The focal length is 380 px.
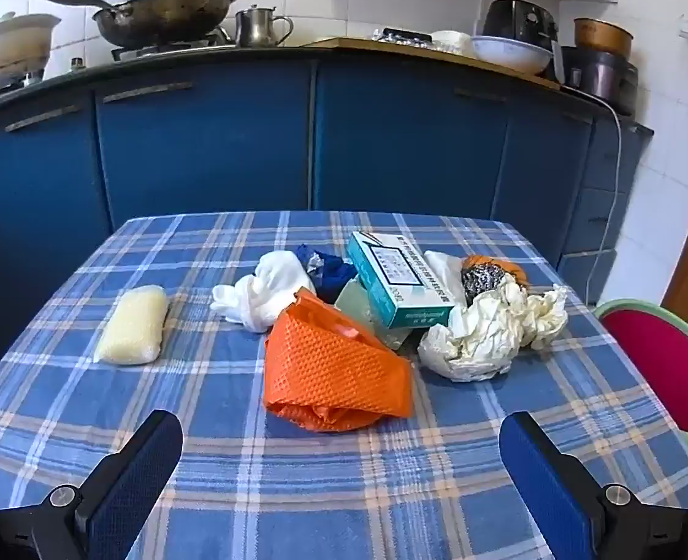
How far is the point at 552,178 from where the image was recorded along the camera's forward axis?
3.037 feet

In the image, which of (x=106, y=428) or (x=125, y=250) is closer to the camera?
(x=106, y=428)

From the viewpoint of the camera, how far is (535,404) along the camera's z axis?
0.745 feet

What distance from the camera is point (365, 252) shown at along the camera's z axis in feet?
0.91

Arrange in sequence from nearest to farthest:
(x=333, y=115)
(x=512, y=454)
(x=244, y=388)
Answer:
(x=512, y=454) < (x=244, y=388) < (x=333, y=115)

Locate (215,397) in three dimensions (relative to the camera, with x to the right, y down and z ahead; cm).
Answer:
(-8.5, 7.6, 23.0)

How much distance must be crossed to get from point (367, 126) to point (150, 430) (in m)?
0.69

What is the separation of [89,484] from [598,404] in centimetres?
29.7

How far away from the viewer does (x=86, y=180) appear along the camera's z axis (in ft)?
1.73

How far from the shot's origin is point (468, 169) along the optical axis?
81.2 centimetres

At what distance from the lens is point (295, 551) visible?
0.14m

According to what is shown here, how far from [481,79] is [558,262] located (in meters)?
0.70

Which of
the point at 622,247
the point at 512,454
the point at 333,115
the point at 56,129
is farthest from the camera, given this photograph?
the point at 622,247

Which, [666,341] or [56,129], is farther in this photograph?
[56,129]

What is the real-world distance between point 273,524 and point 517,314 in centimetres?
22.2

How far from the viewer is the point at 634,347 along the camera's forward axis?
398mm

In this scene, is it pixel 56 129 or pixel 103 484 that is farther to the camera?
pixel 56 129

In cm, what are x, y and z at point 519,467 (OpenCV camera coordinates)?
(4.8, 5.0, 8.5)

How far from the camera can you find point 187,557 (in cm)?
13.4

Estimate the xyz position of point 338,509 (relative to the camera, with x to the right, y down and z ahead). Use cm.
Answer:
(-0.3, 11.5, 16.6)

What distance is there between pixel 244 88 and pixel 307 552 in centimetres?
63.9

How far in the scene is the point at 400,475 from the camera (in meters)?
0.18

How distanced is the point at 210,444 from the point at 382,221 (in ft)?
1.22
